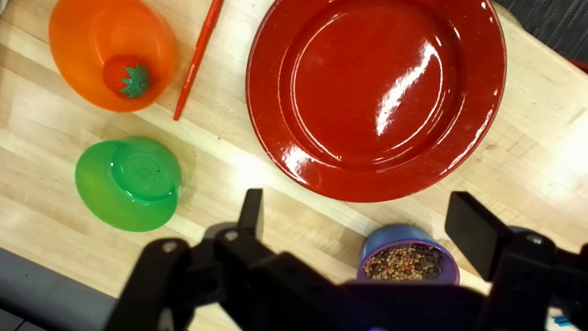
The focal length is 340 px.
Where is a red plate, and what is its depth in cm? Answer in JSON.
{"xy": [376, 72], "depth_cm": 35.9}
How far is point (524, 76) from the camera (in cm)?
35.2
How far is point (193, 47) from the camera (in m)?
0.37
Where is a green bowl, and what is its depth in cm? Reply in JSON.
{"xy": [127, 168], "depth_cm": 43.0}
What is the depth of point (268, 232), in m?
0.46
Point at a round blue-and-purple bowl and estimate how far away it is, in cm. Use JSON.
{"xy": [395, 235], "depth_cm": 40.5}
